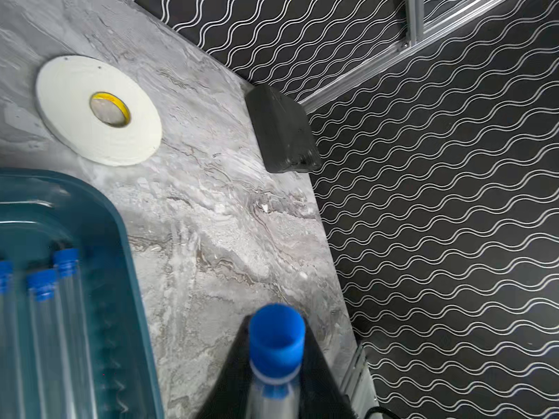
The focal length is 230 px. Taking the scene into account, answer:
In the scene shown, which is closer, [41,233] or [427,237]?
[41,233]

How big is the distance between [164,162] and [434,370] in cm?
77.9

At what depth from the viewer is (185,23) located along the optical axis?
0.421 m

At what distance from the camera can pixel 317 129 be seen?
0.801m

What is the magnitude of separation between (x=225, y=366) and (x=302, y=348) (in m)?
0.024

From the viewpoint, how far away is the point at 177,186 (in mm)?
322

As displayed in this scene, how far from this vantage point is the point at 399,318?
2.189 feet

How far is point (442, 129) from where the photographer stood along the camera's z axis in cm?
60.7

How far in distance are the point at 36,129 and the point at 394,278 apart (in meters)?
0.759

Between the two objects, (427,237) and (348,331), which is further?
(348,331)

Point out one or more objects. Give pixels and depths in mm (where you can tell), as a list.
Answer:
- tray (125, 254): 185 mm
- clear test tube (273, 393)

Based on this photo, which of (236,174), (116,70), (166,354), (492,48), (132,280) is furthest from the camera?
(492,48)

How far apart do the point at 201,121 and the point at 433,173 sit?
58.8 centimetres

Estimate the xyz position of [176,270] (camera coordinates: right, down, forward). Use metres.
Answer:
(-0.127, 0.069, 0.291)

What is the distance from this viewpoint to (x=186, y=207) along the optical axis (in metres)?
0.326

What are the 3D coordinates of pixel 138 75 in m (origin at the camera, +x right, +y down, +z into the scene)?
(-0.194, -0.173, 0.314)

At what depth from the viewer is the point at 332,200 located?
30.42 inches

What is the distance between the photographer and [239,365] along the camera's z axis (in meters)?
0.072
